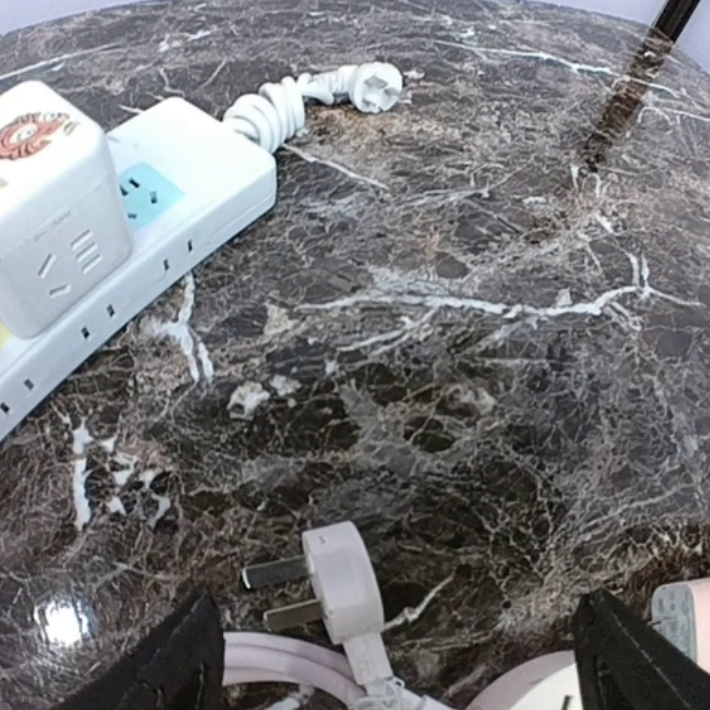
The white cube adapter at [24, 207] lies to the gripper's left.
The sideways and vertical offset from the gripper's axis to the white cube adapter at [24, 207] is 102mm left and 78mm up.
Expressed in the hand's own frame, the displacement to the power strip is 86mm left, 73mm up and 142mm forward.
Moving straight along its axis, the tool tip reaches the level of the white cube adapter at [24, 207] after 53mm.
